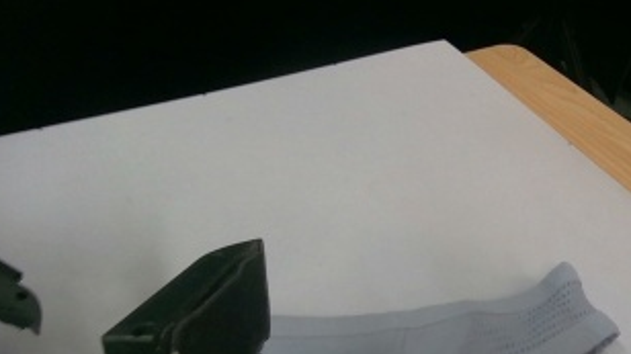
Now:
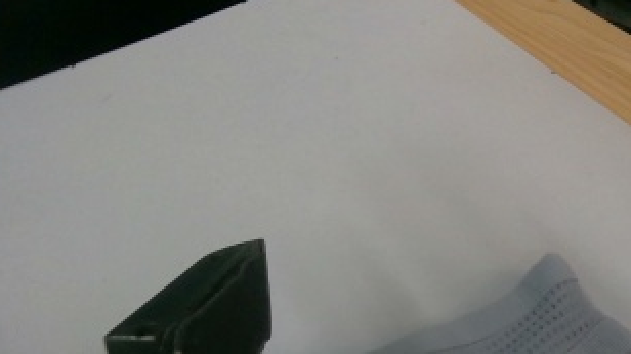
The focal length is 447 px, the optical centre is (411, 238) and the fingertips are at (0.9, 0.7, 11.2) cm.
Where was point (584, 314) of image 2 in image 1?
[584, 305]
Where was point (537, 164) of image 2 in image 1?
[551, 206]
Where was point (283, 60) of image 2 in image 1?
[365, 109]
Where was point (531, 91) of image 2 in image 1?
[551, 154]
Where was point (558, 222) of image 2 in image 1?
[564, 247]
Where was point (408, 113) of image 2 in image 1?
[454, 158]
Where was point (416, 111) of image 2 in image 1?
[460, 157]
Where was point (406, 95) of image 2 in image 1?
[454, 145]
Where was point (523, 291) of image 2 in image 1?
[543, 286]
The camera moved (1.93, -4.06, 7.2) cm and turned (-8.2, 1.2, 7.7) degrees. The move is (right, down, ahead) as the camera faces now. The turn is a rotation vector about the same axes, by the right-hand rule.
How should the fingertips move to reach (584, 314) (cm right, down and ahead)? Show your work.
Same point in image 1: (584, 305)
Lens distortion: small
Without the rotation = (584, 305) rotated by (8.2, -1.2, -7.7) degrees = (575, 218)
Shift in y = 218 − 314 = -96 px
Pixels from centre = 218 − 238 = -20 px
Depth = (focal length × move down − pixels from centre × move ahead) ÷ shift = (447 × (-4.06) − (-20) × 7.2) ÷ (-96) = (-1814.82 − (-144)) ÷ (-96) = -1670.82 ÷ (-96) = 17.4 cm
Right of the camera = (x − centre x) × depth ÷ focal length = (584 − 411) × 17.4 ÷ 447 = 6.7 cm
Down from the camera = (y − centre y) × depth ÷ focal length = (314 − 238) × 17.4 ÷ 447 = 3.0 cm
Offset = (right, down, depth) − fingertips = (6.7, 3.0, 17.4) − (0.9, 0.7, 11.2) = (5.8, 2.3, 6.2) cm
Between the fingers? no
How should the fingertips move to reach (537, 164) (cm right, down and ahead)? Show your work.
Same point in image 1: (551, 206)
Lens distortion: small
Without the rotation = (551, 206) rotated by (8.2, -1.2, -7.7) degrees = (534, 123)
Shift in y = 123 − 164 = -41 px
Pixels from centre = 123 − 238 = -115 px
Depth = (focal length × move down − pixels from centre × move ahead) ÷ shift = (447 × (-4.06) − (-115) × 7.2) ÷ (-41) = (-1814.82 − (-828)) ÷ (-41) = -986.82 ÷ (-41) = 24.1 cm
Right of the camera = (x − centre x) × depth ÷ focal length = (537 − 411) × 24.1 ÷ 447 = 6.8 cm
Down from the camera = (y − centre y) × depth ÷ focal length = (164 − 238) × 24.1 ÷ 447 = -4.0 cm
Offset = (right, down, depth) − fingertips = (6.8, -4.0, 24.1) − (0.9, 0.7, 11.2) = (5.9, -4.7, 12.9) cm
Between the fingers? no
